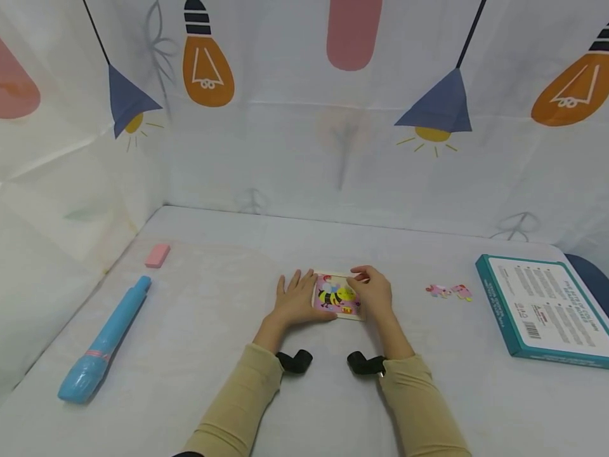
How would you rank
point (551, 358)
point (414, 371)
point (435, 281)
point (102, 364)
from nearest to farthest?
point (414, 371) < point (102, 364) < point (551, 358) < point (435, 281)

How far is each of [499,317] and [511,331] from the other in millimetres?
34

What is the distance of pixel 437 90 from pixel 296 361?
55.0 centimetres

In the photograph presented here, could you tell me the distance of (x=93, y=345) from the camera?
1.501ft

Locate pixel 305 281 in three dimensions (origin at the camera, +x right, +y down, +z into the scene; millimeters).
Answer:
(2, 118, 581)

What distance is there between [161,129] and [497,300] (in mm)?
790

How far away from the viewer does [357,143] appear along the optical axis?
0.58m

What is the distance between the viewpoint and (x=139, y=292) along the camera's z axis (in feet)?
1.79

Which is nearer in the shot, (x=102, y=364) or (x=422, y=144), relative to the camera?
(x=102, y=364)

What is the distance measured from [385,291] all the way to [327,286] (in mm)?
125

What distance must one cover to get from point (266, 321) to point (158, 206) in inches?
18.71

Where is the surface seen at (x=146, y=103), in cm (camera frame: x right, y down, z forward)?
(-31.7, -28.0, 58.0)

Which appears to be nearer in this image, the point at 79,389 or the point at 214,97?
the point at 79,389

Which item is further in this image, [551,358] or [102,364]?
[551,358]

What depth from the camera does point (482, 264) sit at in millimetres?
628

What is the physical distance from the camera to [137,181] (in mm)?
629

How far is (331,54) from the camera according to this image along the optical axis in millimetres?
472

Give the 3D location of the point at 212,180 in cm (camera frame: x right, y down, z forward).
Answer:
(-21.6, -12.5, 67.9)

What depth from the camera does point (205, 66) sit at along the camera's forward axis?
49.9 centimetres

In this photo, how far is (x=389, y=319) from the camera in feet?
1.54

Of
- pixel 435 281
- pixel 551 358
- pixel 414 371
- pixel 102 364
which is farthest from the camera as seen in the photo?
pixel 435 281

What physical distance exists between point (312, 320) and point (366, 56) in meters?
0.50

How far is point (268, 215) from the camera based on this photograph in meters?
0.77
